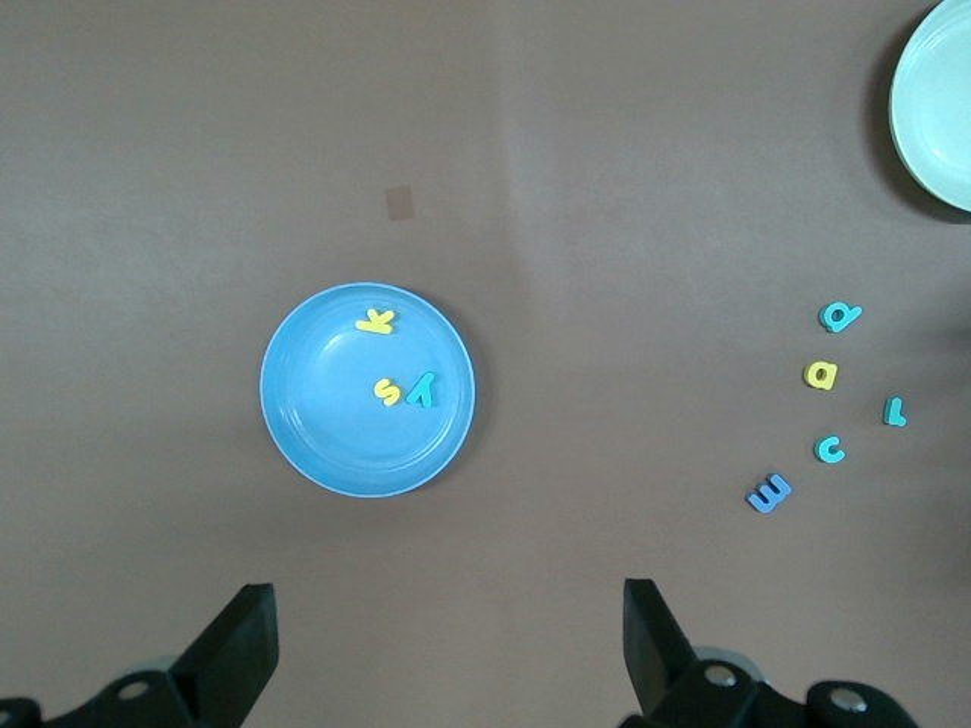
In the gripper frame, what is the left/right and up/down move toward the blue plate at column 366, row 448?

left by 109 mm; down by 47 mm

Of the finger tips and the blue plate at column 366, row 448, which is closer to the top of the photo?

the blue plate at column 366, row 448

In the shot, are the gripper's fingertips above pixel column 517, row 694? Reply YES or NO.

YES

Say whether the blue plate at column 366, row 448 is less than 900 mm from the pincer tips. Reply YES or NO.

YES

